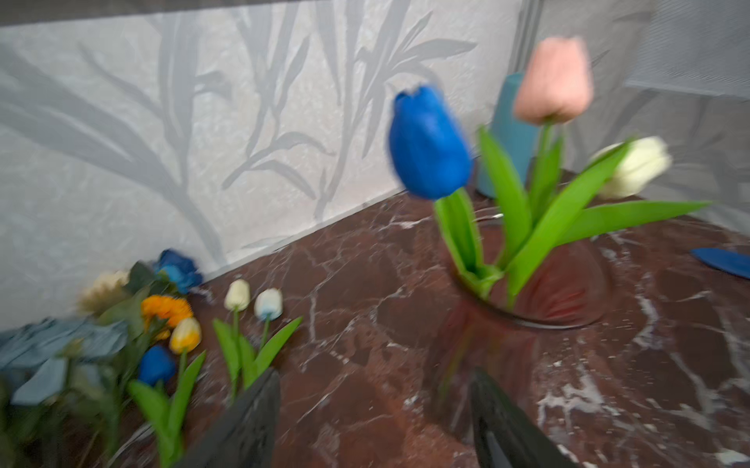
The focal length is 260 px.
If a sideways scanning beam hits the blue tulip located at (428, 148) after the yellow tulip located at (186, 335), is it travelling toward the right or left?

right

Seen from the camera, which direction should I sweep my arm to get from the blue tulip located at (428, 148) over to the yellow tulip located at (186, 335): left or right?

left

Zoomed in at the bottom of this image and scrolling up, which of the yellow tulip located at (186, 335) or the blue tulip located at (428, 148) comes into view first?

the yellow tulip

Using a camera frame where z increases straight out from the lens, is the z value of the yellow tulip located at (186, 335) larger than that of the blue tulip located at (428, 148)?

yes

